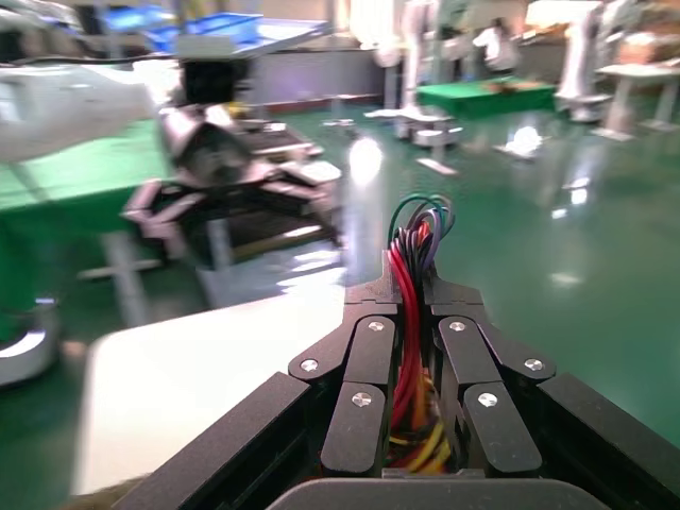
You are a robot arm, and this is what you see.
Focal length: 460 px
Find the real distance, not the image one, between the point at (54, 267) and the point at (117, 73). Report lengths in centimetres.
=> about 260.9 cm
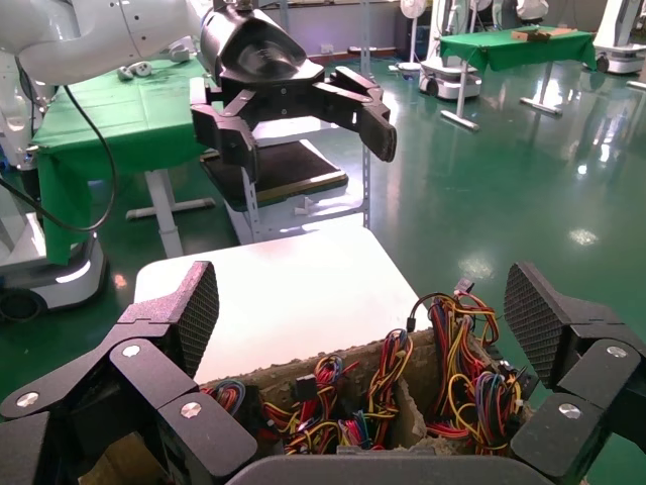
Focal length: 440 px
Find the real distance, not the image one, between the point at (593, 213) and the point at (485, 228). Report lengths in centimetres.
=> about 67.6 cm
